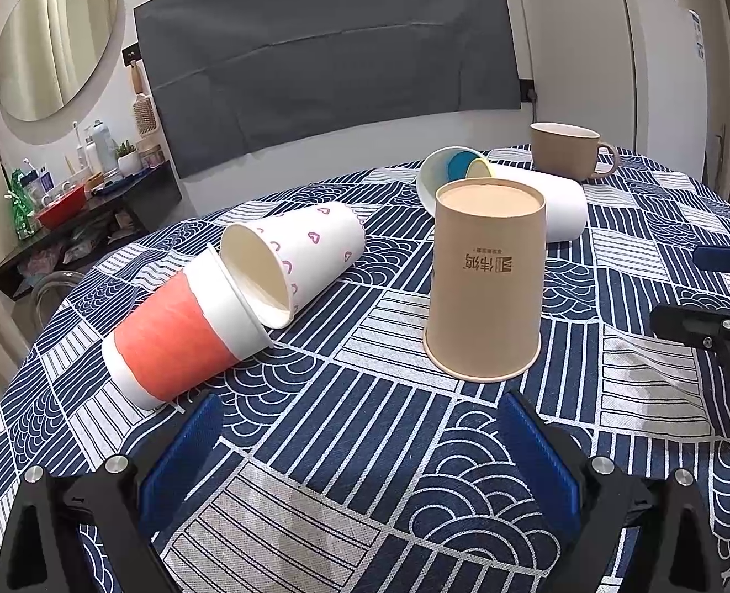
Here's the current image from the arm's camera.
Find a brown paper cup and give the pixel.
<486, 281>

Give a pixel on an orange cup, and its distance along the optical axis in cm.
<182, 330>, 15.9 centimeters

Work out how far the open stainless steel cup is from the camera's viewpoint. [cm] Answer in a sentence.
I'd need a view that shows the open stainless steel cup, and this one doesn't.

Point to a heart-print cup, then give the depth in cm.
<299, 258>, 20.3 centimeters

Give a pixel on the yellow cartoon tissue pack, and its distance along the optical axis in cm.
I can't tell, because I don't see any yellow cartoon tissue pack.

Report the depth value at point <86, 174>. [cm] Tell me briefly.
Somewhere near 75.3 centimeters.

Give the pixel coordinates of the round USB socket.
I'd need a view that shows the round USB socket, and this one doesn't.

